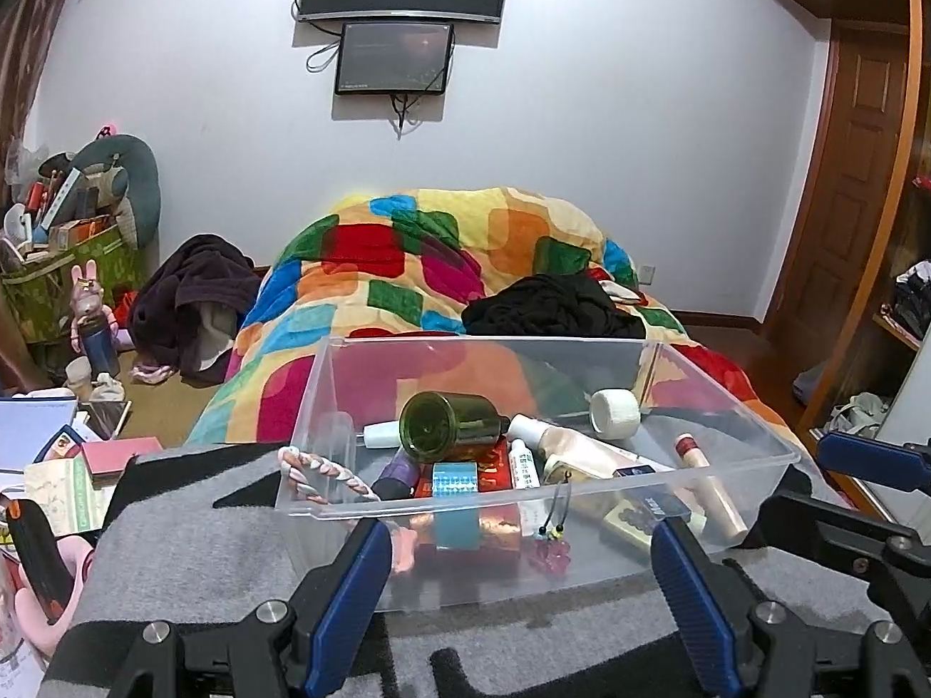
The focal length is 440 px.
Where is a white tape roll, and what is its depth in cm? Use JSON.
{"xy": [616, 412], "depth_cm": 31.3}
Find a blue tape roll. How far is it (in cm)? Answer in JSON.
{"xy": [455, 482], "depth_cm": 17.3}
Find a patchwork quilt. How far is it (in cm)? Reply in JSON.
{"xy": [452, 250], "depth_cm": 83.2}
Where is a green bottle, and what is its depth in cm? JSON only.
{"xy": [452, 426], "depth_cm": 23.4}
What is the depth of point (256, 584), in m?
0.178
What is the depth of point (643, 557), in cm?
21.2
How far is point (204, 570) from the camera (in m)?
0.171
